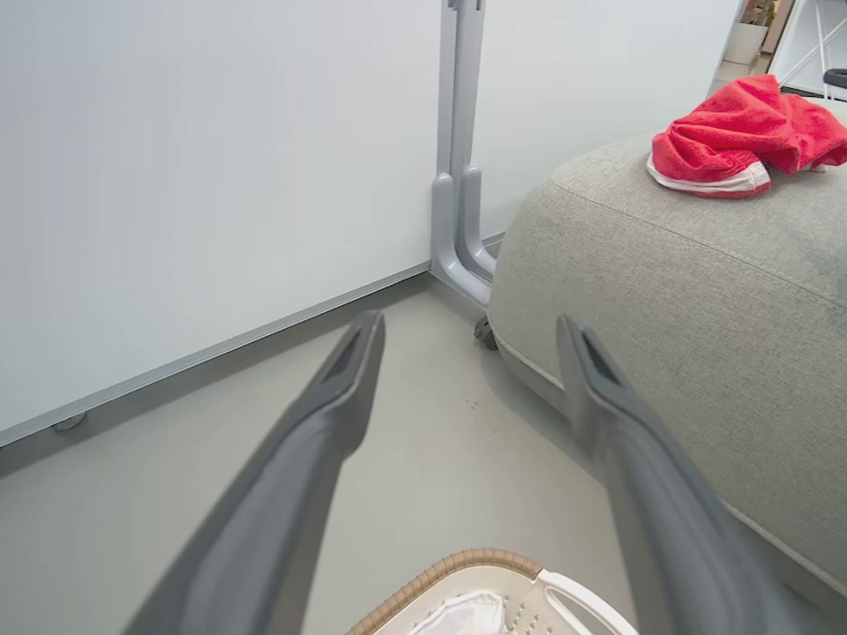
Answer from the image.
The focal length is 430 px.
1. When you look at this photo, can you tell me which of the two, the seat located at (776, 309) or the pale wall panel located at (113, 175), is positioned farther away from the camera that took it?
The pale wall panel
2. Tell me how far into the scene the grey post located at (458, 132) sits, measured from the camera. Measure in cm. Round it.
68 cm
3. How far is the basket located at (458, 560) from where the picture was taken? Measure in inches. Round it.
12 in
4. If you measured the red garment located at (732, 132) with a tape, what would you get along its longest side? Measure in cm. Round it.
19 cm
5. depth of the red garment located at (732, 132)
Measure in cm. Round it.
38 cm
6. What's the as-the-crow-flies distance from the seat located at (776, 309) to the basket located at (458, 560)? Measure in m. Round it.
0.31 m
